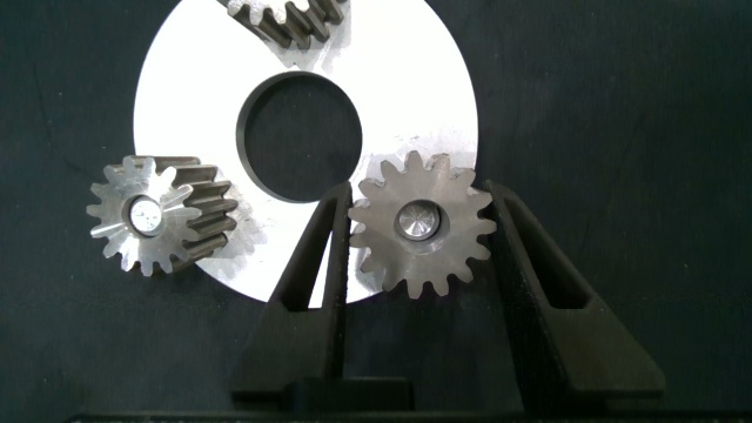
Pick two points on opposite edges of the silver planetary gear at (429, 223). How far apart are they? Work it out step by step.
Actual size: about 3.5 cm
Opposite edges: (365, 227), (493, 221)
Size in the image = sqrt((493 - 365)^2 + (227 - 221)^2) = 128 px
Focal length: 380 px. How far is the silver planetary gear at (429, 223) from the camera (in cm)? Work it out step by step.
Depth = focal length * actual size / size in the image = 380 * 3.5 / 128 = 10.4 cm
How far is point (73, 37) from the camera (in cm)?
16.1
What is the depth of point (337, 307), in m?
0.078
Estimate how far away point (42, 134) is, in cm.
16.8
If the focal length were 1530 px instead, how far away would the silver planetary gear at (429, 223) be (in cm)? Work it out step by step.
Depth = focal length * actual size / size in the image = 1530 * 3.5 / 128 = 41.8 cm
